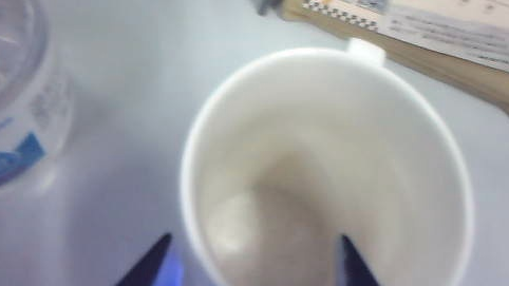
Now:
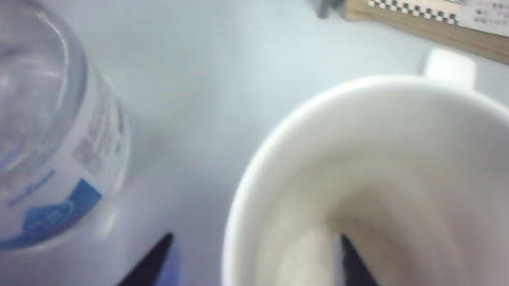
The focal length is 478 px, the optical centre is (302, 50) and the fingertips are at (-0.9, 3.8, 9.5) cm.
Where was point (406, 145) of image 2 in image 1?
[326, 111]
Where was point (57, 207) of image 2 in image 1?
[5, 155]
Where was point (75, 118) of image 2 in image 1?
[35, 73]
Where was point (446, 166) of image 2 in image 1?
[356, 130]
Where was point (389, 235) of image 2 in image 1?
[305, 201]
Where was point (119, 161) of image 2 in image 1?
[63, 124]
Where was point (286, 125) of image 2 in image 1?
[228, 84]
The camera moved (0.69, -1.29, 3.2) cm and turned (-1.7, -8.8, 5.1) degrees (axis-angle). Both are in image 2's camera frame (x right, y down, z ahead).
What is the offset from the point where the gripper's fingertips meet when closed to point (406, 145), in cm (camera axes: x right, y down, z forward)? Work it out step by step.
In image 1: (326, 111)
Lens distortion: small
Without the rotation = (326, 111) rotated by (1.7, 8.8, -5.1) degrees = (405, 92)
Shift in y = 92 − 145 = -53 px
Pixels from centre = 92 − 50 = 42 px
Depth = (focal length × move down − pixels from centre × move ahead) ÷ shift = (478 × (-1.29) − 42 × 3.2) ÷ (-53) = (-616.62 − 134.4) ÷ (-53) = -751.02 ÷ (-53) = 14.2 cm
Right of the camera = (x − centre x) × depth ÷ focal length = (406 − 302) × 14.2 ÷ 478 = 3.1 cm
Down from the camera = (y − centre y) × depth ÷ focal length = (145 − 50) × 14.2 ÷ 478 = 2.8 cm
Offset = (right, down, depth) − fingertips = (3.1, 2.8, 14.2) − (-0.9, 3.8, 9.5) = (4.0, -1.0, 4.7) cm
Would the fingertips close on that exact spot? no
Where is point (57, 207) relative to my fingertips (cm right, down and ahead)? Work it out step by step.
In image 1: (5, 155)
Lens distortion: small
Without the rotation = (5, 155) rotated by (1.7, 8.8, -5.1) degrees = (109, 154)
Shift in y = 154 − 207 = -53 px
Pixels from centre = 154 − 50 = 104 px
Depth = (focal length × move down − pixels from centre × move ahead) ÷ shift = (478 × (-1.29) − 104 × 3.2) ÷ (-53) = (-616.62 − 332.8) ÷ (-53) = -949.42 ÷ (-53) = 17.9 cm
Right of the camera = (x − centre x) × depth ÷ focal length = (57 − 302) × 17.9 ÷ 478 = -9.2 cm
Down from the camera = (y − centre y) × depth ÷ focal length = (207 − 50) × 17.9 ÷ 478 = 5.9 cm
Offset = (right, down, depth) − fingertips = (-9.2, 5.9, 17.9) − (-0.9, 3.8, 9.5) = (-8.3, 2.1, 8.4) cm
Would the fingertips close on that exact spot? no
